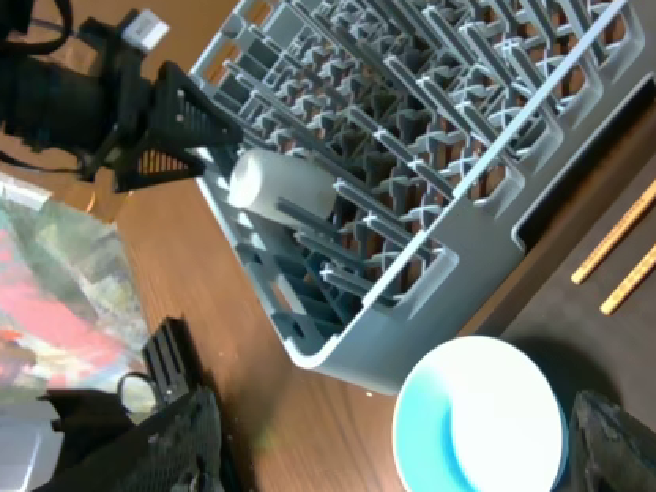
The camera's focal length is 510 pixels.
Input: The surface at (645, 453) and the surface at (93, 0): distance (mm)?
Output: Around 878 mm.
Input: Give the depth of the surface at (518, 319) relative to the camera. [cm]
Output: Around 36.5 cm.
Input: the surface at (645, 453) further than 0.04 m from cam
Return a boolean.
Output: true
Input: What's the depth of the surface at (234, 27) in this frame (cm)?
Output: It's roughly 67.5 cm from the lens.
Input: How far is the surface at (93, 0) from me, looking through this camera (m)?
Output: I'd say 0.765 m.
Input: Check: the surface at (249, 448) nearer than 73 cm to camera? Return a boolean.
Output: true
